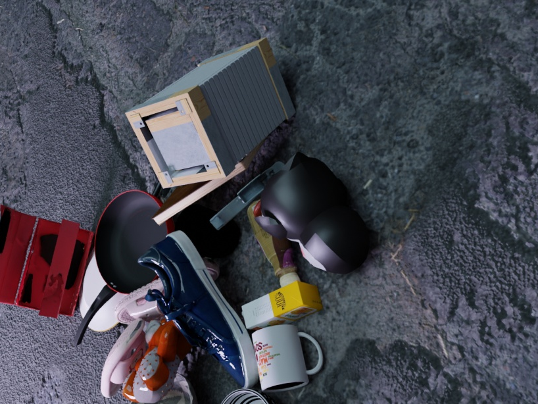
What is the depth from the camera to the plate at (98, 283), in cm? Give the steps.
Opposite edges: (93, 252), (102, 332)
Physical span across the line of sight ≈ 17.8 cm
Span in the image = sqrt((102 - 93)^2 + (332 - 252)^2) = 81 px
Focal length ≈ 600 px
Depth = focal length * physical span / span in the image = 600 * 17.8 / 81 = 131.9 cm
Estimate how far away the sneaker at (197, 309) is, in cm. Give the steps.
Opposite edges: (158, 242), (250, 387)
Physical span across the line of sight ≈ 28.9 cm
Span in the image = sqrt((250 - 158)^2 + (387 - 242)^2) = 172 px
Depth = focal length * physical span / span in the image = 600 * 28.9 / 172 = 100.8 cm
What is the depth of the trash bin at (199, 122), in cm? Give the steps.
Opposite edges: (145, 153), (284, 82)
Physical span across the line of sight ≈ 26.8 cm
Span in the image = sqrt((284 - 145)^2 + (153 - 82)^2) = 156 px
Depth = focal length * physical span / span in the image = 600 * 26.8 / 156 = 103.1 cm
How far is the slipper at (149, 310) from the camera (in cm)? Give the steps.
Opposite edges: (117, 319), (218, 266)
Physical span across the line of sight ≈ 21.9 cm
Span in the image = sqrt((218 - 117)^2 + (319 - 266)^2) = 114 px
Depth = focal length * physical span / span in the image = 600 * 21.9 / 114 = 115.3 cm
